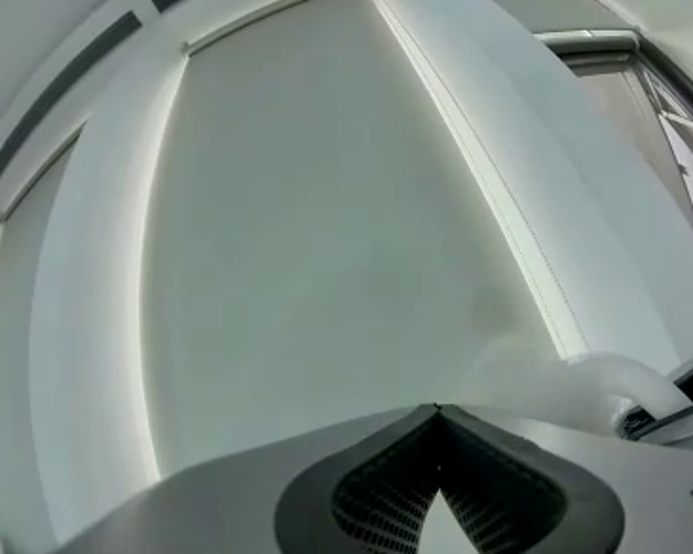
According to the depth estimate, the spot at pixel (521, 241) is 36 cm from the camera.
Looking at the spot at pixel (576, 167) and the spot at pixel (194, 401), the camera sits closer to the spot at pixel (576, 167).
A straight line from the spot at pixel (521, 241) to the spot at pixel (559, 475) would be 39 cm long.
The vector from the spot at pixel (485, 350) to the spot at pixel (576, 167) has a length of 26 cm.
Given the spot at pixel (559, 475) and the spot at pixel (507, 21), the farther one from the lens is the spot at pixel (507, 21).
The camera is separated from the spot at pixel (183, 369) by 53 cm.
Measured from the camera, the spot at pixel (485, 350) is 36 cm away.
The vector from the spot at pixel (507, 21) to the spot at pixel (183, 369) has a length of 81 cm.
